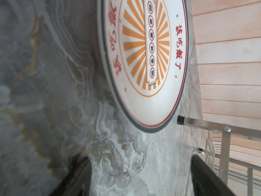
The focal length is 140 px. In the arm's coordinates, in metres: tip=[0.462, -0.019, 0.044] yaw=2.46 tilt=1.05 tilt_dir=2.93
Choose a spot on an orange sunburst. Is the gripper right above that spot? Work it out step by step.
Orange sunburst: pixel (143, 42)
Where the gripper would land: (105, 150)
Gap right in the picture ≈ 0.044 m
Gap up in the picture ≈ 0.087 m
Picture right, in the arm's axes = (cos(yaw), sin(yaw)) = (cos(2.46), sin(2.46)) = (-0.777, 0.630)
Picture up, in the arm's axes = (-sin(yaw), cos(yaw)) = (-0.630, -0.777)
Move = gap right × picture right + gap up × picture up = 0.044 × (-0.777, 0.630) + 0.087 × (-0.630, -0.777) = (-0.089, -0.040) m
Target = tip + move = (0.462, -0.019) + (-0.089, -0.040) = (0.373, -0.059) m
Length of the move = √((-0.089)² + (-0.040)²) = 0.098 m
Lined up (within 0.02 m)? 0.098 ≥ 0.02, so no
